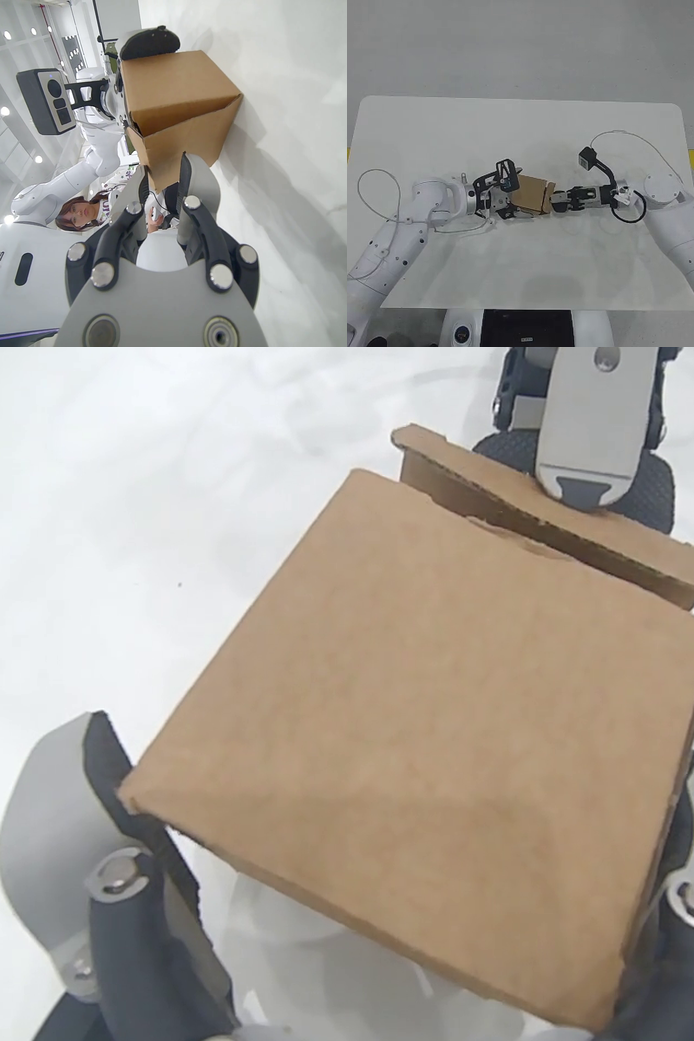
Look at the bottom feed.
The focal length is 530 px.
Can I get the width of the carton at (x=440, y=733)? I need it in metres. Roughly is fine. around 0.09m
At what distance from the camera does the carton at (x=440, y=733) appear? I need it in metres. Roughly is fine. around 0.09m
